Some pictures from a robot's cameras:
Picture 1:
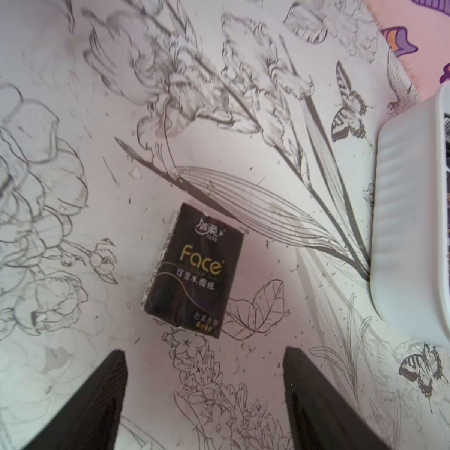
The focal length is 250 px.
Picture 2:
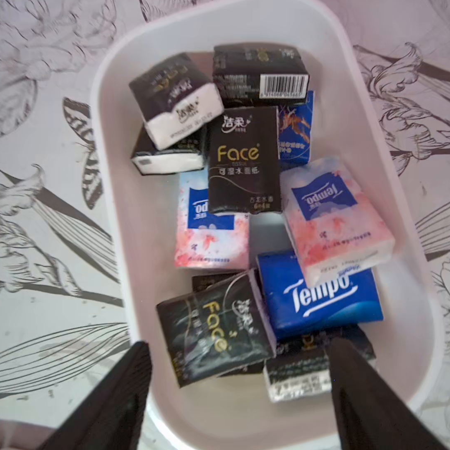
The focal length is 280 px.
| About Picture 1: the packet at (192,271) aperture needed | 4.6 cm |
